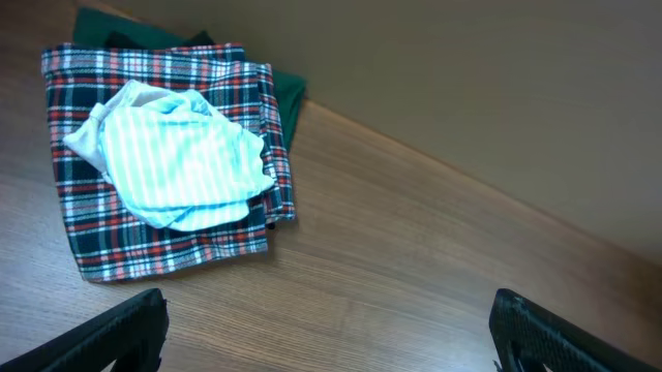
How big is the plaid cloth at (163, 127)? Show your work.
Real size ≈ 23.5 cm
Endpoints: (151, 51), (187, 266)
Size in pixels = √((187 − 151)² + (266 − 51)²) = 218 px
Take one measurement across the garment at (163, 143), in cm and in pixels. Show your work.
Real size ≈ 18.1 cm
Endpoints: (114, 96), (240, 218)
Size in pixels = √((240 − 114)² + (218 − 96)²) = 175 px
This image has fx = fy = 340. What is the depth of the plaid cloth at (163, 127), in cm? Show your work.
Distance from the camera = focal length × real size ÷ size in pixels = 340 × 23.5 ÷ 218 = 36.7 cm
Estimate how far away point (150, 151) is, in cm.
30.5
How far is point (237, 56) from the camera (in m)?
0.410
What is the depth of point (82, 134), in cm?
31.2
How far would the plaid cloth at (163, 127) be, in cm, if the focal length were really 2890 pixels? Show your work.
Distance from the camera = focal length × real size ÷ size in pixels = 2890 × 23.5 ÷ 218 = 311.5 cm
